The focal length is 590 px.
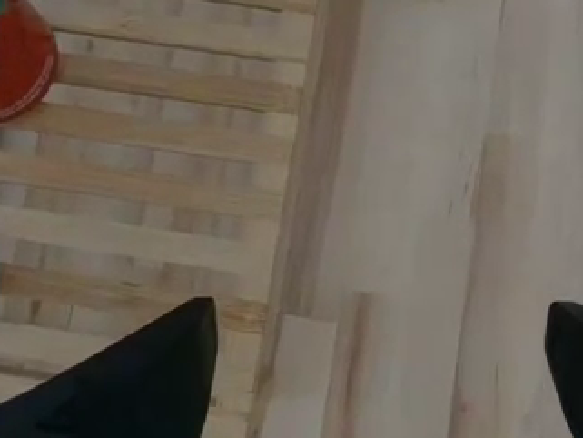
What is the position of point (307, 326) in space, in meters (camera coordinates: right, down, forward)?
(0.013, 0.081, 0.442)

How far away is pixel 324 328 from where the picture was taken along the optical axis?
1.446 feet

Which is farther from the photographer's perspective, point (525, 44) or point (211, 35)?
point (525, 44)

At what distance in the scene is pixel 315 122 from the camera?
46.5cm

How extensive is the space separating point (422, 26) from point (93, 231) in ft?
1.036

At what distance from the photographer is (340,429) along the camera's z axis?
0.429m

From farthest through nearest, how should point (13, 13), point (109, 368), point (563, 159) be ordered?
point (563, 159), point (13, 13), point (109, 368)

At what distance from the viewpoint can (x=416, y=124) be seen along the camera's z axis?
0.460m

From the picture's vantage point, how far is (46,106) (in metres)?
0.300

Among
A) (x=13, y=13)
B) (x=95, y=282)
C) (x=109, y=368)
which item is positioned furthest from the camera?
(x=95, y=282)

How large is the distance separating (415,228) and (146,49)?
0.238m

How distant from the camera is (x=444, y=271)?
441 mm

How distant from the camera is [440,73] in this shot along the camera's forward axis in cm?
46.5

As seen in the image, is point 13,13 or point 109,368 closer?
point 109,368

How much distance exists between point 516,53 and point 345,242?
207mm

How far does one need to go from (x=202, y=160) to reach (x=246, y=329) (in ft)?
0.278

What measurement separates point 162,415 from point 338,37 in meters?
0.434

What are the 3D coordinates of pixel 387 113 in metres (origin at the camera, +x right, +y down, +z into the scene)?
(0.077, -0.083, 0.462)

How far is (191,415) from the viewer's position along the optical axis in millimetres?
91

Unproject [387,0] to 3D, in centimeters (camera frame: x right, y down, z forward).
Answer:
(7.9, -17.7, 47.7)

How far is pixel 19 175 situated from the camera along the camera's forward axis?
0.966 feet

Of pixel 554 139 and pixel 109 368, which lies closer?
pixel 109 368

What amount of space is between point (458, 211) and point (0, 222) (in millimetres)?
309
